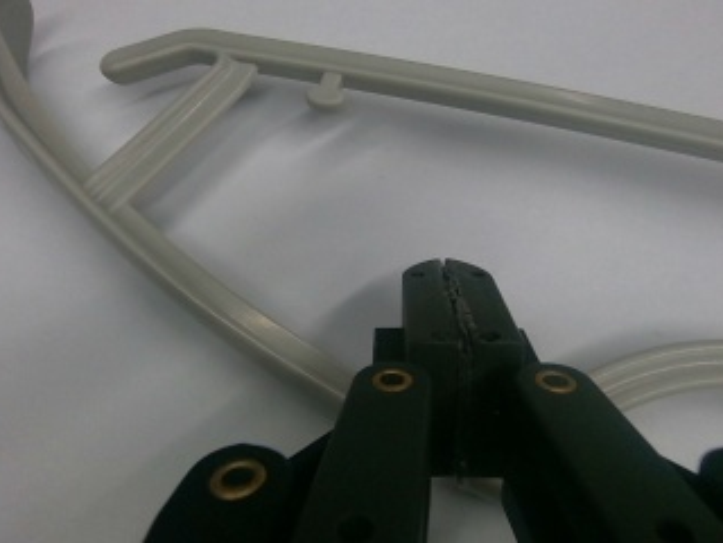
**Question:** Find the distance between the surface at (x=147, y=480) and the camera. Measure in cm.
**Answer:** 10.3 centimeters.

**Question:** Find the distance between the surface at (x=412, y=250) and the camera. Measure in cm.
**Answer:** 12.6 centimeters.

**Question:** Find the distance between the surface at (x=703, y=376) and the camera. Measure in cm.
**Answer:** 10.6 centimeters.

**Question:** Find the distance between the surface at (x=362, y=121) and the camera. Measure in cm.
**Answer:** 14.4 centimeters.

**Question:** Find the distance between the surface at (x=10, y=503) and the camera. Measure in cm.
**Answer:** 10.2 centimeters.

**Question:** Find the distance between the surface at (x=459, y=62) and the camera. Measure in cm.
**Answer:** 15.5 centimeters.

